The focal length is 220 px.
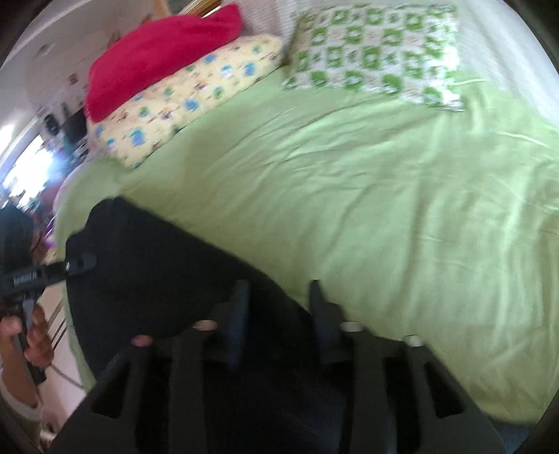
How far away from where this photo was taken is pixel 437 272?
0.116m

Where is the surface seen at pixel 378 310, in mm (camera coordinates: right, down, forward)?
(62, 49, 117)

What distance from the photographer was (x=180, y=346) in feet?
0.211

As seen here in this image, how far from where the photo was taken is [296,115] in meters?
0.290

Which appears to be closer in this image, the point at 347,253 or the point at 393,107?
the point at 347,253

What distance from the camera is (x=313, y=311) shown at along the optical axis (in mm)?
93

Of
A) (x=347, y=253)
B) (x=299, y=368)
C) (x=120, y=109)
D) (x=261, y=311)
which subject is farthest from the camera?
(x=120, y=109)

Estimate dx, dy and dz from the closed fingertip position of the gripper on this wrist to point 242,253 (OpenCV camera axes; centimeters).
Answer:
(-3.0, -1.9, 4.1)

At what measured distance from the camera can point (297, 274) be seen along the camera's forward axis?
0.148m

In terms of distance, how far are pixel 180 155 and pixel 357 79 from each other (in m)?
0.325

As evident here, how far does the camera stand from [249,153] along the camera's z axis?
0.832ft

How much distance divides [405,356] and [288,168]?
19.6 cm

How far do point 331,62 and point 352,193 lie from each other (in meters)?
0.290

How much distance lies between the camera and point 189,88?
35.3 cm

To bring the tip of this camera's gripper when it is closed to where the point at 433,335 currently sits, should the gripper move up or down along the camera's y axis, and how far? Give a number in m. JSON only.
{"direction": "down", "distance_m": 0.028}

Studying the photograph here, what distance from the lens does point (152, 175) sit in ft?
1.021

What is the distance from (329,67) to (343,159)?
0.237 meters

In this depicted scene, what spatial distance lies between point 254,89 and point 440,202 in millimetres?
444

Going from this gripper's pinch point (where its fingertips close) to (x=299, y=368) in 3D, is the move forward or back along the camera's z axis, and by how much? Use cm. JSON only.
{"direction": "back", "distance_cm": 3.7}

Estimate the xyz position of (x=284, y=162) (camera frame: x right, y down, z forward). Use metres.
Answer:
(0.007, -0.073, 0.223)

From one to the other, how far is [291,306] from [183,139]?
366mm

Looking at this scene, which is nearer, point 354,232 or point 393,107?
point 354,232

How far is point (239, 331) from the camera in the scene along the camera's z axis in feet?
0.263

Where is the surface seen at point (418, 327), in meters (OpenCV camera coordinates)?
(0.086, 0.059, 0.102)

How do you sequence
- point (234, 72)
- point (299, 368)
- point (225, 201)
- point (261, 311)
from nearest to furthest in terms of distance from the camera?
point (299, 368) < point (261, 311) < point (225, 201) < point (234, 72)

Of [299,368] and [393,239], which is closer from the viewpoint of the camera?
[299,368]

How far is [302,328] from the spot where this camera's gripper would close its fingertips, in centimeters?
2.8
